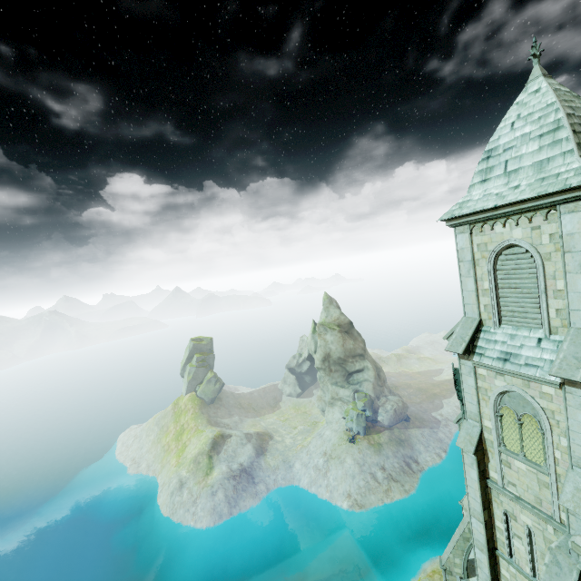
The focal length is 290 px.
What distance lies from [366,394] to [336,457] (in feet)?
47.9

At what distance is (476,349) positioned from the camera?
1326 centimetres

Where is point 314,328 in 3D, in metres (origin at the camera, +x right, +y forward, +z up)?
(6.47, 78.12, -10.13)

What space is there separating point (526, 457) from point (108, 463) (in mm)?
92856

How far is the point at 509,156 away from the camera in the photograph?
11984mm

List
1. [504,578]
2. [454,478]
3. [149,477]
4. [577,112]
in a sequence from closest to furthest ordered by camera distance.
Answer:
1. [577,112]
2. [504,578]
3. [454,478]
4. [149,477]

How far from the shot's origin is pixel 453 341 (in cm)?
1380

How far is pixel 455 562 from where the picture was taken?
23.1m

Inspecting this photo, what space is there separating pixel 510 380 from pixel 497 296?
3.56 m

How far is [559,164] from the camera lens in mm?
10273

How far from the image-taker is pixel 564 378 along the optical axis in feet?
31.5

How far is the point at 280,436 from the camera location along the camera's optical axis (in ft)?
226

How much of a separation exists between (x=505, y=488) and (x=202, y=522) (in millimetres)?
54811

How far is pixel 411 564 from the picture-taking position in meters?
39.5

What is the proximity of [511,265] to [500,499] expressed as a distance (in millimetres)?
10816

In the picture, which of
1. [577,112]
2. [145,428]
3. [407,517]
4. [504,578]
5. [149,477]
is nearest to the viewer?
[577,112]

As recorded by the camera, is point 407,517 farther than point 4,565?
No

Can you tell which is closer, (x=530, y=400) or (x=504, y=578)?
(x=530, y=400)

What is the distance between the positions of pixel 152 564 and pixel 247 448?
23002 mm

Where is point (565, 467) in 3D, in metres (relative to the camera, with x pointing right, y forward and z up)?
(10.17, 10.76, -6.57)

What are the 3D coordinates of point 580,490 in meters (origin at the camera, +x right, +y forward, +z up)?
(10.09, 10.10, -6.96)

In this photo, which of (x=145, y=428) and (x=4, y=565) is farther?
(x=145, y=428)

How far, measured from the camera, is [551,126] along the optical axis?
1074 centimetres
